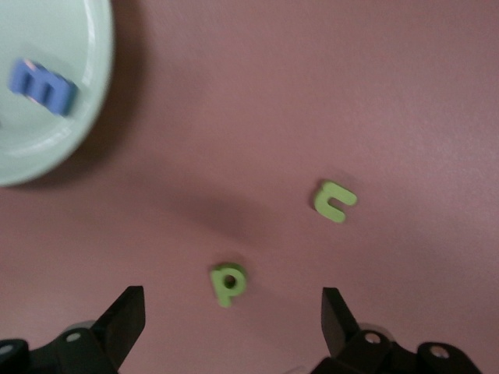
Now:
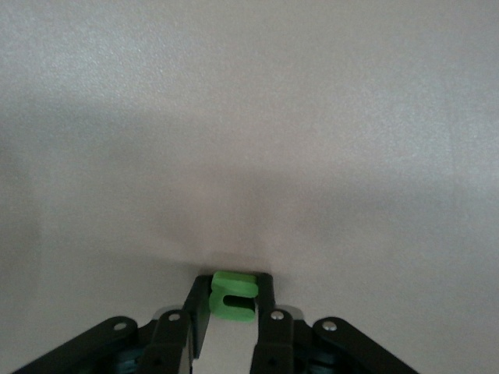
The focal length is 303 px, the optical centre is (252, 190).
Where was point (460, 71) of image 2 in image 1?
out of view
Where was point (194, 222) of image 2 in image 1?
[332, 134]
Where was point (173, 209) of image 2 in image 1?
[321, 120]
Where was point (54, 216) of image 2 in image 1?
[231, 99]
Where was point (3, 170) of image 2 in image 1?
[208, 52]
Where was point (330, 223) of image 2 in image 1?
[429, 164]
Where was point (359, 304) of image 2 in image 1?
[425, 231]
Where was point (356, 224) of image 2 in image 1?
[447, 170]
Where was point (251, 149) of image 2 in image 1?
[394, 92]
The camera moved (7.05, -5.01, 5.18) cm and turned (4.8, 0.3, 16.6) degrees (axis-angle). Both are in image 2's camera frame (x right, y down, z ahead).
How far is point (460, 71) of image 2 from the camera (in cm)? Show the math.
Match in image 1: out of view, so can't triangulate
Depth: about 13.9 cm
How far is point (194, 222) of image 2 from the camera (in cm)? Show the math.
Match in image 1: (332, 134)
Lens distortion: small
Without the rotation = (332, 134) rotated by (-4.8, -0.3, -16.6) degrees = (314, 140)
Shift in x = 314 - 194 = 120 px
Pixels from centre = 314 - 252 = 62 px
Depth = (focal length * move right - pixels from centre * move ahead) / shift = (303 * 7.05 - 62 * 5.18) / 120 = (2136.15 - 321.16) / 120 = 1814.99 / 120 = 15.1 cm
